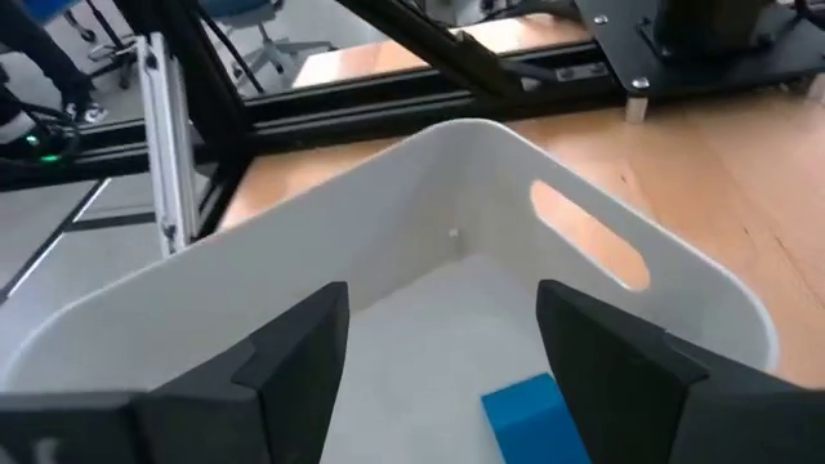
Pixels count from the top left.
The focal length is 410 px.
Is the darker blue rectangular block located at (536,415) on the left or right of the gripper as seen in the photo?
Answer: right
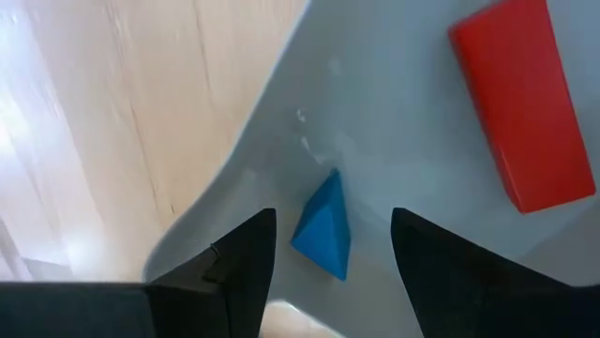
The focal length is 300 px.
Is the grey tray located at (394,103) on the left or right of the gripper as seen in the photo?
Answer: right
